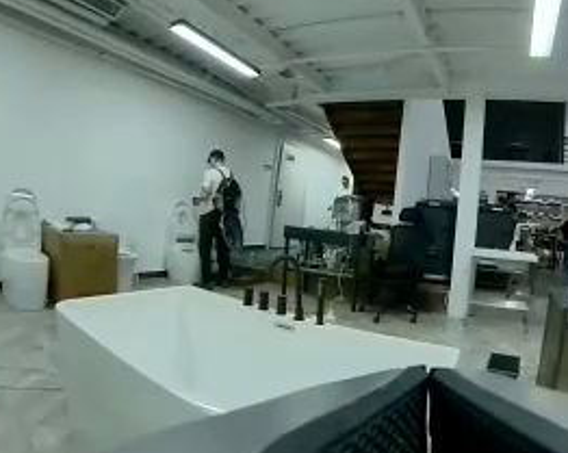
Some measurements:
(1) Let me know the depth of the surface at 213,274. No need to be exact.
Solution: 4.9 m
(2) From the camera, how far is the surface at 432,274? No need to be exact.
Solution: 3.8 m
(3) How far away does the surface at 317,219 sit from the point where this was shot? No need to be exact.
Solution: 6.4 m
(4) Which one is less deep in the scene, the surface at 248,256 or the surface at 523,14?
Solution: the surface at 523,14
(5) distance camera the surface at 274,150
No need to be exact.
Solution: 6.3 m
